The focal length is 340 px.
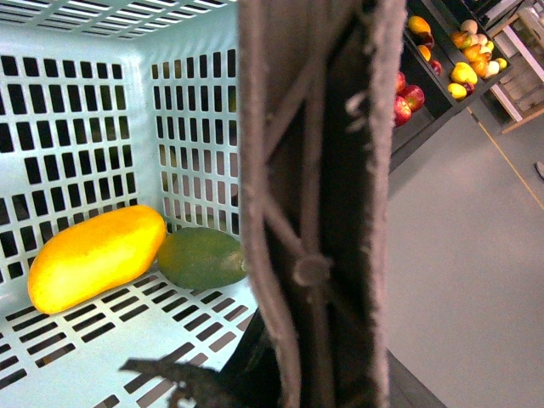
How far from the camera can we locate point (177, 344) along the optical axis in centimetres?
24.1

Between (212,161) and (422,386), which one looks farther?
(212,161)

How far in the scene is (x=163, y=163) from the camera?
0.33 metres

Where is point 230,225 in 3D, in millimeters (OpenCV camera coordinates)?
(-36, 15, 299)

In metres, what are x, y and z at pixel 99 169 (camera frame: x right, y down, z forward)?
(-0.155, -0.035, 0.303)

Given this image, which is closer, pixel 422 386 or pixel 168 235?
pixel 422 386

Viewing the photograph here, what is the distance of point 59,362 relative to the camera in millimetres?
224

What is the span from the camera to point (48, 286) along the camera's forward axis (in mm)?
249

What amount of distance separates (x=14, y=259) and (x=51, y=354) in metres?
0.09

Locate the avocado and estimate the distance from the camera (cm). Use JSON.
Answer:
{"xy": [202, 257], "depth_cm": 28.7}

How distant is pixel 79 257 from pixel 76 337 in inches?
2.32

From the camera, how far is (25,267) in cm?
27.0

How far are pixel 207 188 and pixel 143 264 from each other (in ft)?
0.29

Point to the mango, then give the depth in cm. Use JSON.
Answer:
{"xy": [94, 257], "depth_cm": 26.5}

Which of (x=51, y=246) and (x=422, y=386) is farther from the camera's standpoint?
(x=51, y=246)

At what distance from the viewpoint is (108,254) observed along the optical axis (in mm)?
272

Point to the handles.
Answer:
(314, 213)

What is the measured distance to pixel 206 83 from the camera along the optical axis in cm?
26.9

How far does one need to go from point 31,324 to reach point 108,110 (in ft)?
0.61

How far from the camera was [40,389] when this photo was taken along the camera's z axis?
206 millimetres
